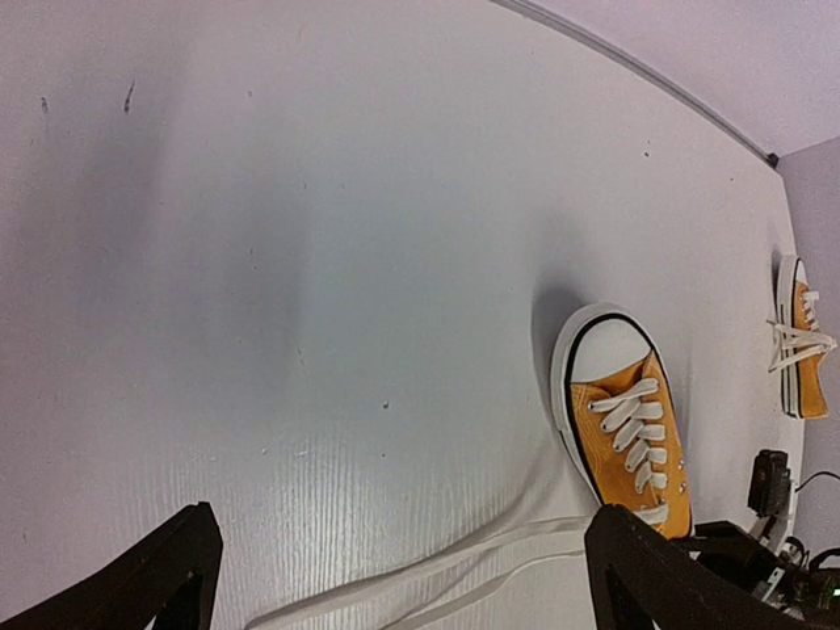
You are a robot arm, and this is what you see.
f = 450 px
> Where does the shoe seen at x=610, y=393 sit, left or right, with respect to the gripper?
right
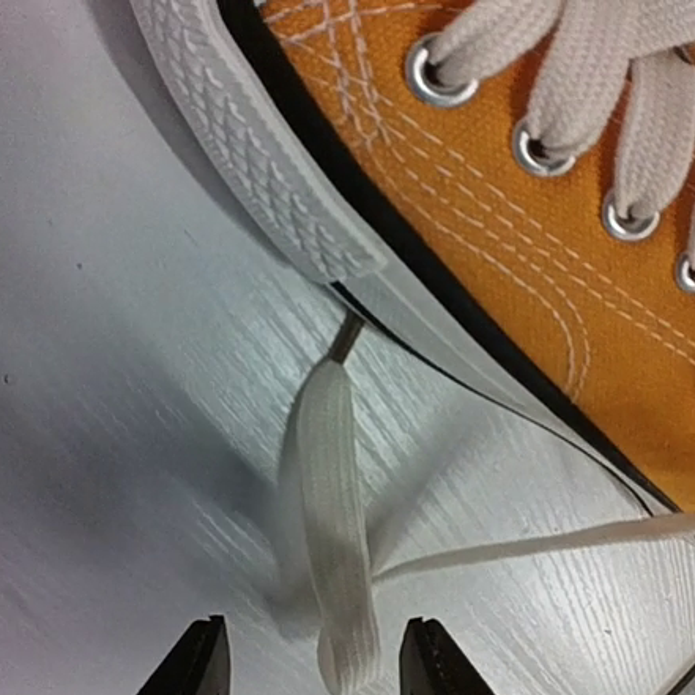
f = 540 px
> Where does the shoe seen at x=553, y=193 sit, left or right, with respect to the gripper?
right
